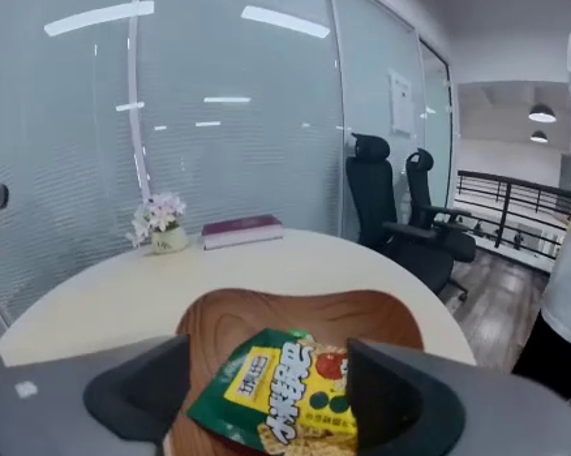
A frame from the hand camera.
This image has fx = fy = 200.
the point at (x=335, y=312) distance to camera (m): 0.238
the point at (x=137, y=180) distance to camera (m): 0.705
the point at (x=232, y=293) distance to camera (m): 0.229
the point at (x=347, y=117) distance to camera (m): 1.132
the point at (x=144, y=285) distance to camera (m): 0.401
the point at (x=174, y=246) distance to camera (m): 0.599
